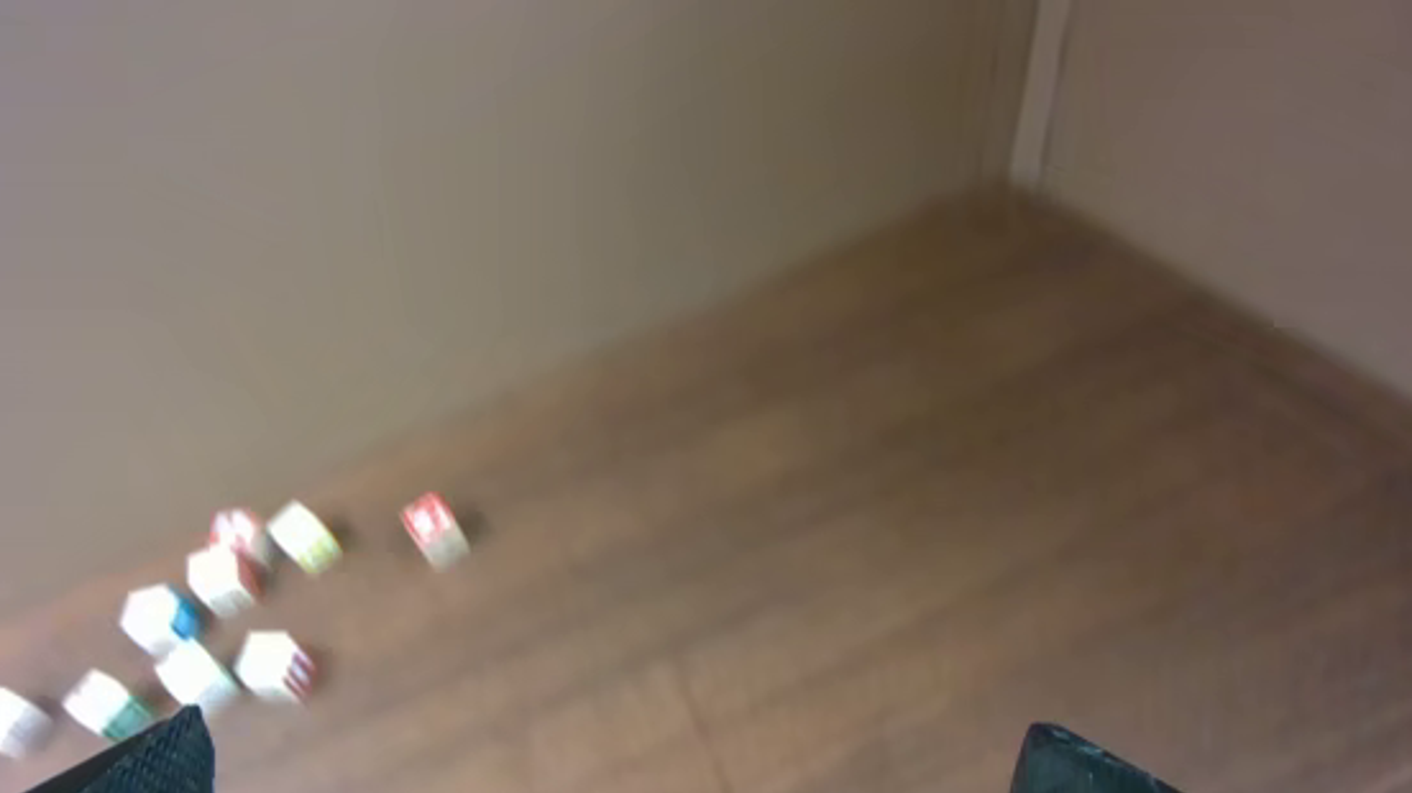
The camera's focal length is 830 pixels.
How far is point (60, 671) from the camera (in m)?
0.601
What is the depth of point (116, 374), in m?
0.559
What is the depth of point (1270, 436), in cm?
51.8
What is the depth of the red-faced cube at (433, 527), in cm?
58.2
